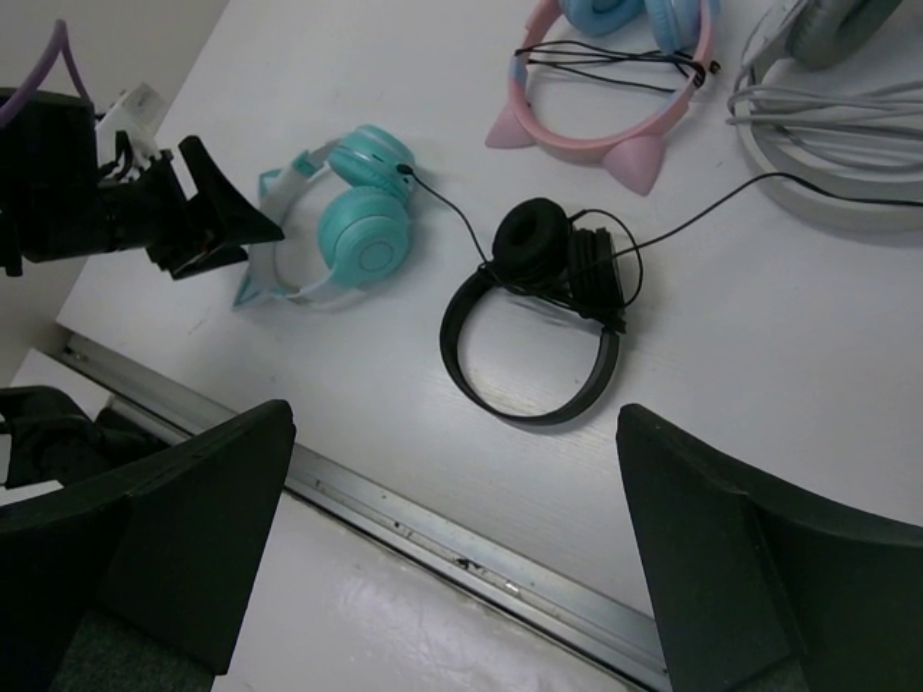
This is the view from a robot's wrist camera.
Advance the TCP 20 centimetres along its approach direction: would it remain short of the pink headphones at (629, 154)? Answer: Yes.
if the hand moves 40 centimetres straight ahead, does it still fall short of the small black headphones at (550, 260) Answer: No.
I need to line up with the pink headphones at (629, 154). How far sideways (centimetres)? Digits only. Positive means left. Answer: -13.0
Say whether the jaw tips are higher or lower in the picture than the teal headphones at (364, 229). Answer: Lower.
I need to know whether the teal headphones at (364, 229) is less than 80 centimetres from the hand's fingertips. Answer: Yes.
